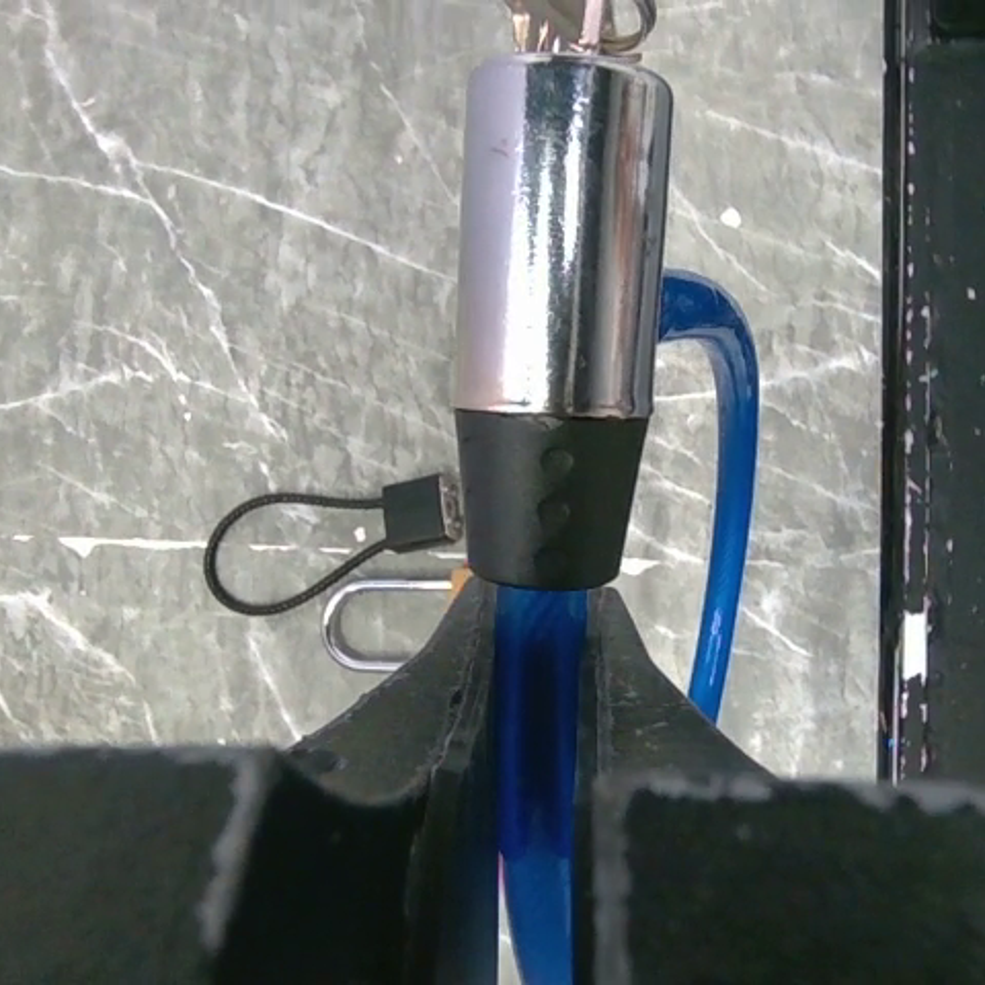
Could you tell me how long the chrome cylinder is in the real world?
about 1.5 inches
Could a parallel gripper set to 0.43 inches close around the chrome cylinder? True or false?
false
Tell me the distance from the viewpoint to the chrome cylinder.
about 3.7 inches
